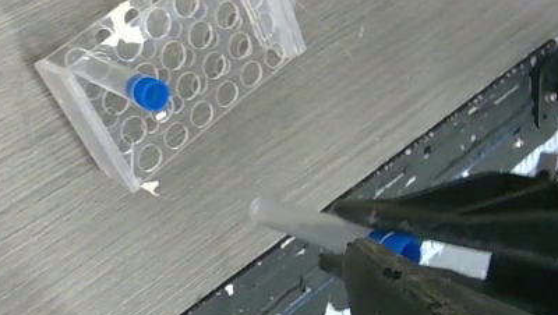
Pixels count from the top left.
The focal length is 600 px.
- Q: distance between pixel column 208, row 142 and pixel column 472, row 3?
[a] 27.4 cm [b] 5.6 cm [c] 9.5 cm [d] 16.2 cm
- a
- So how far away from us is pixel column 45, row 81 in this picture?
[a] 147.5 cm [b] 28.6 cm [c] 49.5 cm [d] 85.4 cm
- b
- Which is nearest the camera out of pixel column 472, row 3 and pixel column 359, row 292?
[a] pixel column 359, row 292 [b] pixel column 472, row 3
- a
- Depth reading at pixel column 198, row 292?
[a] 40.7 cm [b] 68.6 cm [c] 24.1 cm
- a
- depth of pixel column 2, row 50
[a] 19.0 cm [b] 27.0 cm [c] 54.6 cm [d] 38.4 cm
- b
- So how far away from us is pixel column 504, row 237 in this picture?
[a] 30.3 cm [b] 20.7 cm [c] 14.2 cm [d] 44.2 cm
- b
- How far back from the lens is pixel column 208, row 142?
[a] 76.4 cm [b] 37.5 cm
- b
